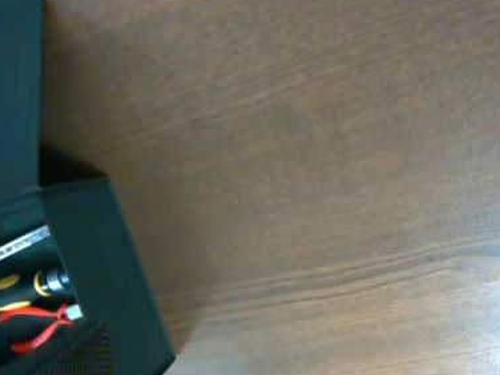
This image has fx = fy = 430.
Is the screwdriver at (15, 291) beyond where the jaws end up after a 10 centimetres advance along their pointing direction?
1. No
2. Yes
2

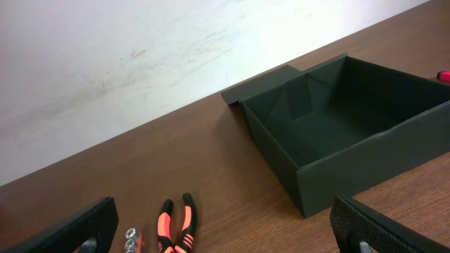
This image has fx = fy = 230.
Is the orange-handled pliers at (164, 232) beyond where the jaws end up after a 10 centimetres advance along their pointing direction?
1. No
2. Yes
2

